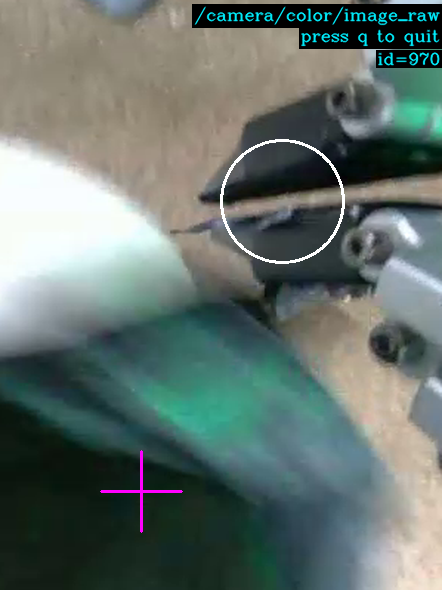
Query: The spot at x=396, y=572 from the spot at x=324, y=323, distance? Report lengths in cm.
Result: approx. 25.0 cm
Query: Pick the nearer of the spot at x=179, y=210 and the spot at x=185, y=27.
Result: the spot at x=185, y=27
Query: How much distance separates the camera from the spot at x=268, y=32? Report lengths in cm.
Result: approx. 30.9 cm
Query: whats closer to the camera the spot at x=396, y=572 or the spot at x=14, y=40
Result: the spot at x=14, y=40
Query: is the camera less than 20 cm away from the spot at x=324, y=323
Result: no
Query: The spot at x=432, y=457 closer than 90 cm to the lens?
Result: yes
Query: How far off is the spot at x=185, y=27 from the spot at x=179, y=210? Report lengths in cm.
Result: approx. 13.1 cm
